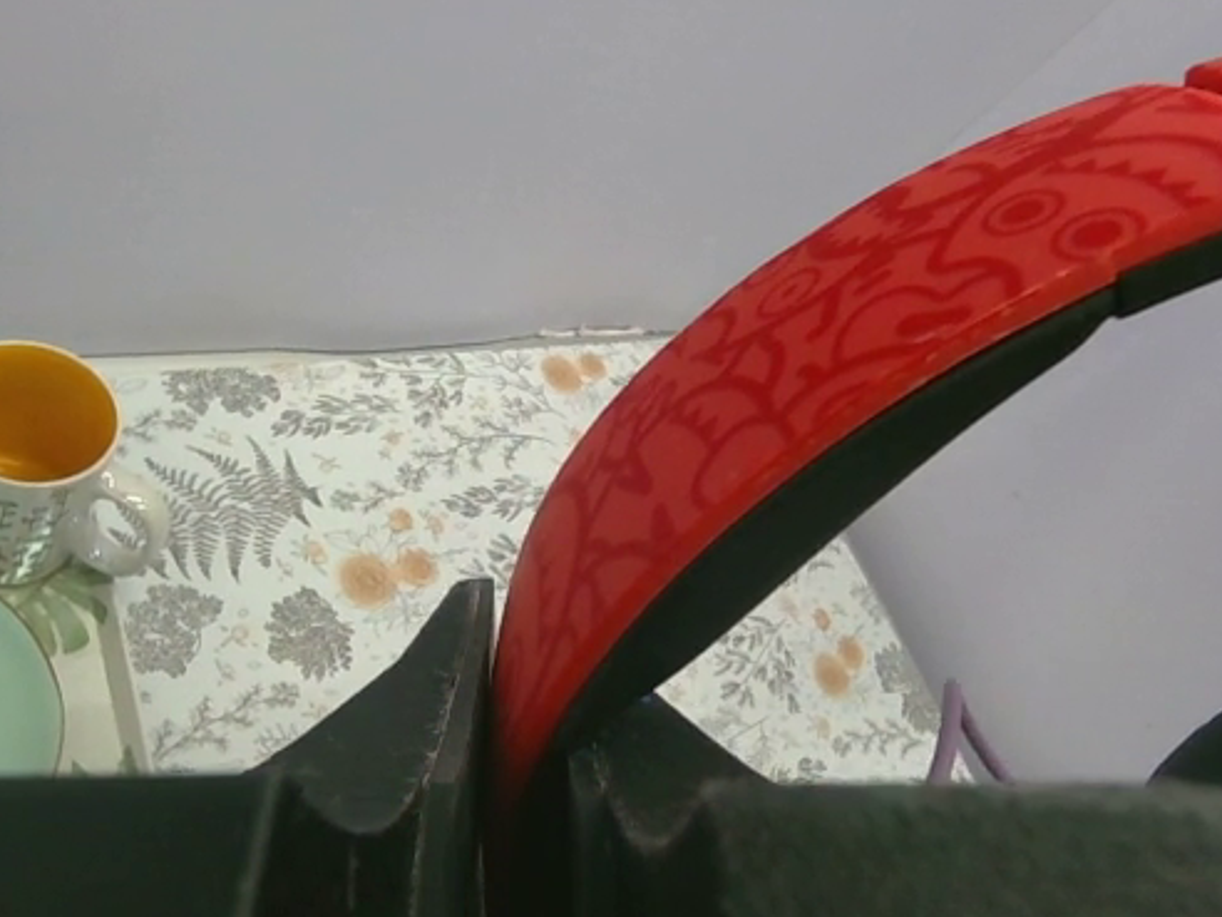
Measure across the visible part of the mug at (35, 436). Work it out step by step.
Actual size ≈ 13.0 cm
Opposite edges: (26, 342), (48, 572)
Size in pixels = sqrt((48 - 26)^2 + (572 - 342)^2) = 231 px
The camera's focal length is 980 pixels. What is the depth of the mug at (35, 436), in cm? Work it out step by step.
Distance from the camera = focal length * actual size / size in pixels = 980 * 13.0 / 231 = 55.2 cm
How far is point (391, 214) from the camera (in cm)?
66.7
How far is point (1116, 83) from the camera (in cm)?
76.6
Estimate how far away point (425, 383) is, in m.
0.79
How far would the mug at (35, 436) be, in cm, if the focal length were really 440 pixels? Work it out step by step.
Distance from the camera = focal length * actual size / size in pixels = 440 * 13.0 / 231 = 24.8 cm
